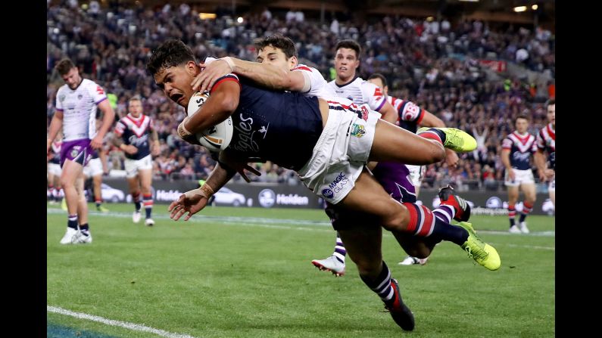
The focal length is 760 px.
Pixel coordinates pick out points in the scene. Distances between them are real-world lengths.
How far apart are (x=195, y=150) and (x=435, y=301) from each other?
21.0 meters

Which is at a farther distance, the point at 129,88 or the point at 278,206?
the point at 129,88

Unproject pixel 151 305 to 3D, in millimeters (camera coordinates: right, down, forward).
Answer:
(-1300, 1194, 6664)

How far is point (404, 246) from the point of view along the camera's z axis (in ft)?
20.9

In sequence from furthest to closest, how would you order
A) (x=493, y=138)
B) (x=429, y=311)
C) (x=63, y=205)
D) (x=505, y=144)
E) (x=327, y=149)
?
(x=493, y=138)
(x=63, y=205)
(x=505, y=144)
(x=429, y=311)
(x=327, y=149)

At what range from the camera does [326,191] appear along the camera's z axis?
17.8ft

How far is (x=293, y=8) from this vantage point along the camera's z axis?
44469mm

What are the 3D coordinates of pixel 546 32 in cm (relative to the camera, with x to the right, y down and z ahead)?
(1405, -780, 4378)

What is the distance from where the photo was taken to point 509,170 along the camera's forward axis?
18094 millimetres

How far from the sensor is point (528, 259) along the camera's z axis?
11195 millimetres

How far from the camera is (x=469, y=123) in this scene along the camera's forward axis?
3222 centimetres

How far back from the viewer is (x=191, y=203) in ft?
19.2

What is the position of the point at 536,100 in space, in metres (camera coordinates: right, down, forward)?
(11.23, -3.29, 36.47)

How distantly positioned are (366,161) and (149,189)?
11979 mm

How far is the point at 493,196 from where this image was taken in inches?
979

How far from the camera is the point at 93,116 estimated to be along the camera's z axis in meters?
12.1

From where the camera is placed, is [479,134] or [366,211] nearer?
[366,211]

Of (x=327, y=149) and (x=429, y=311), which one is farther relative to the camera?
(x=429, y=311)

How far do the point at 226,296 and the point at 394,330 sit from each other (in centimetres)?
196

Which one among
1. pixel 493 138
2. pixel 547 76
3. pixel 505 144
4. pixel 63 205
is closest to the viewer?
pixel 505 144

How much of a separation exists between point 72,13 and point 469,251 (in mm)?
31034

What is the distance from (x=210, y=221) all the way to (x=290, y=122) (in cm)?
1337

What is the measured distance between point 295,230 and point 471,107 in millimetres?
19844
